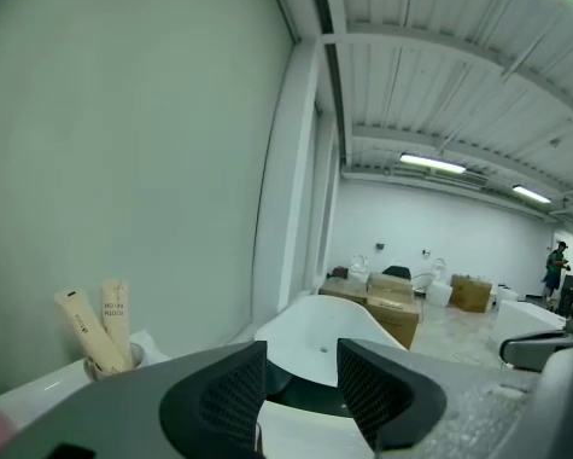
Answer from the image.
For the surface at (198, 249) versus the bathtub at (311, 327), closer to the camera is the surface at (198, 249).
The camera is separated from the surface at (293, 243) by 1.2 m.
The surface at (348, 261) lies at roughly 4.3 m from the camera.
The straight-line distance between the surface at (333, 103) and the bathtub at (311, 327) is 2.5 m.
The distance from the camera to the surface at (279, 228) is 1.1 m.
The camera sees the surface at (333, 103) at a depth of 2.0 m.
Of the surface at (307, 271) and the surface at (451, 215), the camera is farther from the surface at (451, 215).
